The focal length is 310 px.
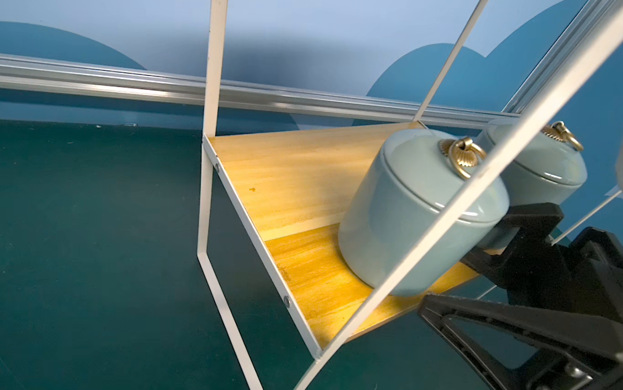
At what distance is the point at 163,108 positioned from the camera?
49.9cm

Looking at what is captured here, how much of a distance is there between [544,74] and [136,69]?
0.847m

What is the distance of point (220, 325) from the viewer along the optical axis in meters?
0.311

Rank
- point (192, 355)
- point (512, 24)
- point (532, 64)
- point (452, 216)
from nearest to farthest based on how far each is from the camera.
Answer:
point (452, 216)
point (192, 355)
point (512, 24)
point (532, 64)

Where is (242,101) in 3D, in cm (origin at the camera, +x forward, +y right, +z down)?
(50.3, -11.4, -13.8)

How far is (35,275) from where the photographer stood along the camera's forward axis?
27.9 centimetres

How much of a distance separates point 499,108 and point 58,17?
3.016 feet

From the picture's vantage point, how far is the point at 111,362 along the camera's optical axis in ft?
0.825

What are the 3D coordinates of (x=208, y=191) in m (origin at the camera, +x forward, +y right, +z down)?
(0.301, -0.105, -0.002)

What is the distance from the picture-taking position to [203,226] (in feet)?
1.083

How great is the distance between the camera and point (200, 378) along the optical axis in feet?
0.886

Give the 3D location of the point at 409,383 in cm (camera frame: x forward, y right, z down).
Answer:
(34.4, 10.9, 20.0)

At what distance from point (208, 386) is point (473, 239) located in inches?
9.96

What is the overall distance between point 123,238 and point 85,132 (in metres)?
0.207

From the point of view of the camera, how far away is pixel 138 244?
343 millimetres

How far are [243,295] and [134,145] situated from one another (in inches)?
11.34

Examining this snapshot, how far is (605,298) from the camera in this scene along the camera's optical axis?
6.64 inches

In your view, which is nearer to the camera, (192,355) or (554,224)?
(554,224)

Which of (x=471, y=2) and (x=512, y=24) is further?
(x=512, y=24)

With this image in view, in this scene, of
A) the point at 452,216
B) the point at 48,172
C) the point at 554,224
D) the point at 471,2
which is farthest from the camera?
the point at 471,2

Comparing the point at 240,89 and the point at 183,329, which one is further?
the point at 240,89

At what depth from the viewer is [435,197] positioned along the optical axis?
0.162 meters

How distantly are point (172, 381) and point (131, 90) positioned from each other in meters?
0.373
